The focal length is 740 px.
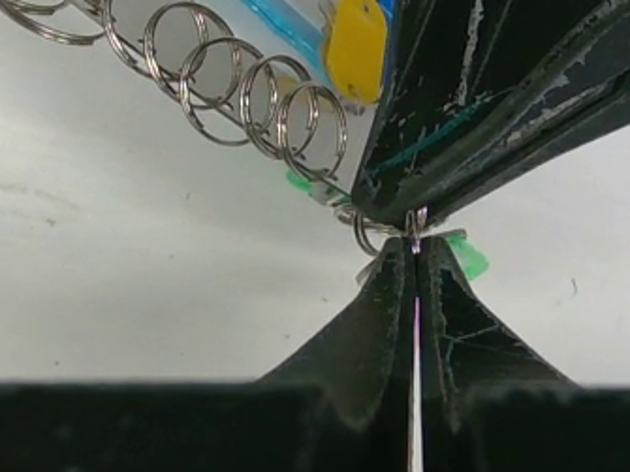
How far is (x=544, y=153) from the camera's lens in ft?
0.44

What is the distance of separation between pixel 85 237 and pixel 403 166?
152 mm

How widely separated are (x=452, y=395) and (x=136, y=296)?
0.22 metres

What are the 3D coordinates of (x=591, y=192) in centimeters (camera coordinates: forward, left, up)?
(34.8, -13.7, 2.1)

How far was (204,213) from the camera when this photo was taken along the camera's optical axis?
278 mm

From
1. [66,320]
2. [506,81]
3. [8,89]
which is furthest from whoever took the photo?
[66,320]

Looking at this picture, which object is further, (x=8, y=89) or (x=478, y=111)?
(x=8, y=89)

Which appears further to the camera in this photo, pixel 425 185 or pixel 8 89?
pixel 8 89

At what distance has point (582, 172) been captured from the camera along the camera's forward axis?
0.34 metres

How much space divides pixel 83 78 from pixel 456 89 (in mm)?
154

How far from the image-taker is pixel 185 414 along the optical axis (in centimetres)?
3.5

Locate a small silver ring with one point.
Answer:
(384, 226)

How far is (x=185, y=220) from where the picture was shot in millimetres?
276

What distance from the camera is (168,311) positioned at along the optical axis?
284 mm

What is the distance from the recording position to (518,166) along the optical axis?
5.38 inches

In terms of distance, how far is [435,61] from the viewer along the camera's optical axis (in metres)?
0.14

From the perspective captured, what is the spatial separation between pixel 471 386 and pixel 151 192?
20.9 centimetres

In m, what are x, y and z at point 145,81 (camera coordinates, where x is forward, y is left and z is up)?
(0.258, 0.057, 0.053)
